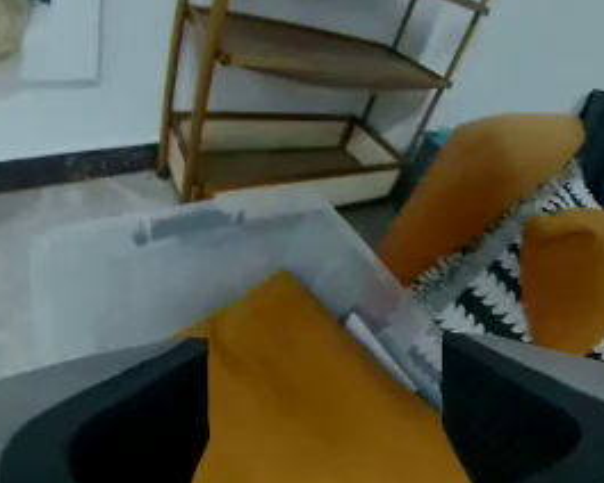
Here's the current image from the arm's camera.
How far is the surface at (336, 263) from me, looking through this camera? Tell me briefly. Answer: About 58.7 centimeters from the camera.
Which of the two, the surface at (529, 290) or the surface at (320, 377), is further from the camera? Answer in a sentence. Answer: The surface at (320, 377) is the farther one.
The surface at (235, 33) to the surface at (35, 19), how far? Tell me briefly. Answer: Around 41.3 centimeters, point to point.
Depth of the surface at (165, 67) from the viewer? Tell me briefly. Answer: 71.7 centimeters from the camera.
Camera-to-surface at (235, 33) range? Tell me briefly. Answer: Somewhere near 62.3 centimeters.
